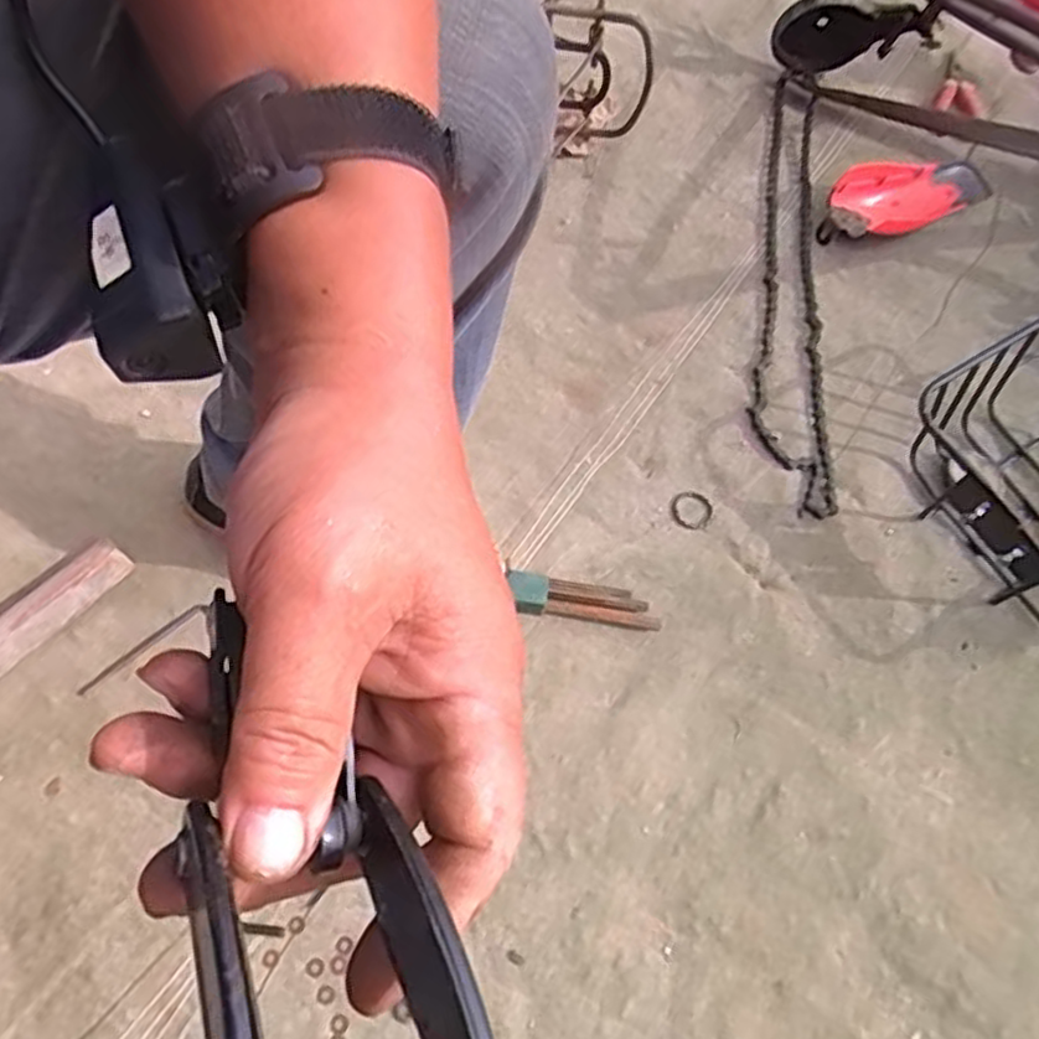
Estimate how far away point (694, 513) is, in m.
0.756
